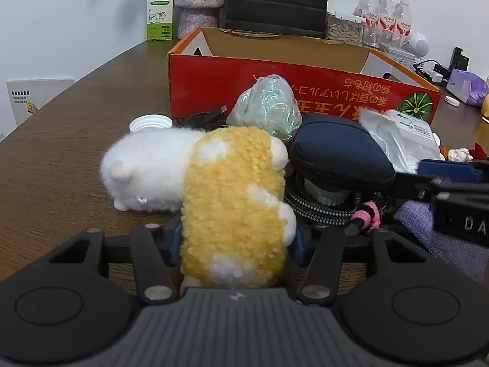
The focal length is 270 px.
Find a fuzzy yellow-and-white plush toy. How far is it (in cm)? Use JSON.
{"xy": [239, 225], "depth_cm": 10.8}
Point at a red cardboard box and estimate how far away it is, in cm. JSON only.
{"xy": [213, 64], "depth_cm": 25.8}
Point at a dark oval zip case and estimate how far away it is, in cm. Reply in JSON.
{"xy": [333, 151], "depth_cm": 16.4}
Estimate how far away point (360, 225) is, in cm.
15.0
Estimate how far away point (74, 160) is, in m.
0.216
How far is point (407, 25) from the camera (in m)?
0.655
